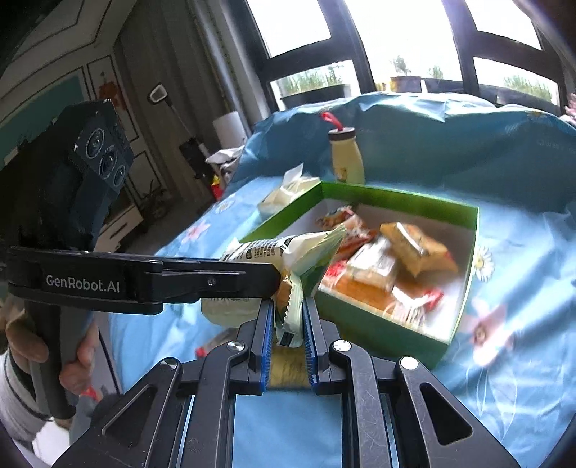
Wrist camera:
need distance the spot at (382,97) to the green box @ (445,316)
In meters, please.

0.572

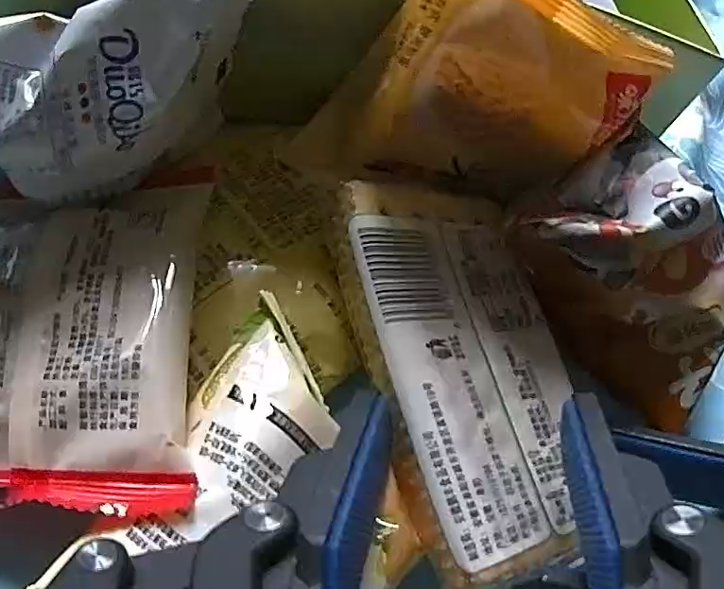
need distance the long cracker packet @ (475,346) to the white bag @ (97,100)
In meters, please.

0.105

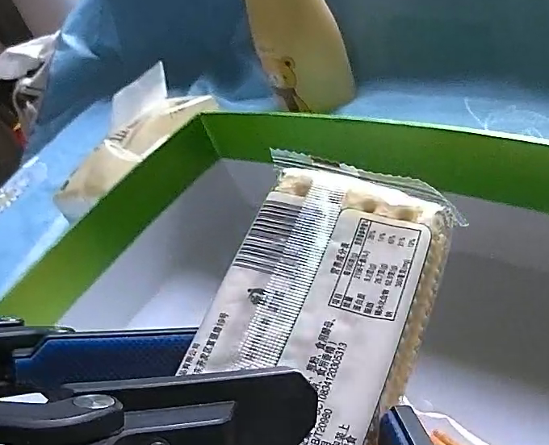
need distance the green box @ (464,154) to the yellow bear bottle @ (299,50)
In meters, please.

0.204

